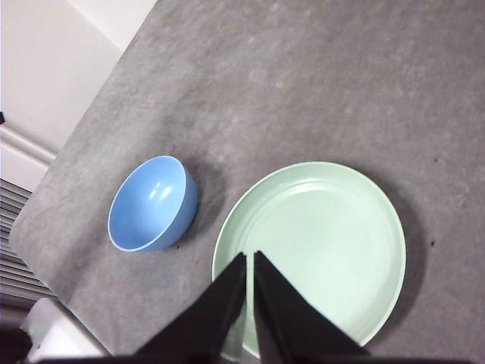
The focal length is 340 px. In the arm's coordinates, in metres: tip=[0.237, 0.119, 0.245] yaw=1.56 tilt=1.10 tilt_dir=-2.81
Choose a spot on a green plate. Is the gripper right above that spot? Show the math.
Green plate: pixel (322, 221)
Going straight down, the gripper lands at: (400, 355)
Error right in the picture ≈ -0.043 m
Error up in the picture ≈ 0.128 m
Picture right, in the arm's axes = (cos(yaw), sin(yaw)) = (cos(1.56), sin(1.56)) = (0.011, 1.000)
Picture up, in the arm's axes = (-sin(yaw), cos(yaw)) = (-1.000, 0.011)
Move = error right × picture right + error up × picture up = -0.043 × (0.011, 1.000) + 0.128 × (-1.000, 0.011) = (-0.128, -0.042) m
Goal = tip + move = (0.237, 0.119) + (-0.128, -0.042) = (0.109, 0.077) m
Distance to move = √((-0.128)² + (-0.042)²) = 0.135 m
Lined up (within 0.02 m)? 0.135 ≥ 0.02, so no
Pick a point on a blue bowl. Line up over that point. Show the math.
Blue bowl: pixel (154, 206)
Going straight down, the gripper lands at: (400, 355)
Error right in the picture ≈ -0.292 m
Error up in the picture ≈ 0.218 m
Picture right, in the arm's axes = (cos(yaw), sin(yaw)) = (cos(1.56), sin(1.56)) = (0.011, 1.000)
Picture up, in the arm's axes = (-sin(yaw), cos(yaw)) = (-1.000, 0.011)
Move = error right × picture right + error up × picture up = -0.292 × (0.011, 1.000) + 0.218 × (-1.000, 0.011) = (-0.221, -0.290) m
Goal = tip + move = (0.237, 0.119) + (-0.221, -0.290) = (0.016, -0.171) m
Distance to move = √((-0.221)² + (-0.290)²) = 0.365 m
Lined up already (within 0.02 m)? 0.365 ≥ 0.02, so no
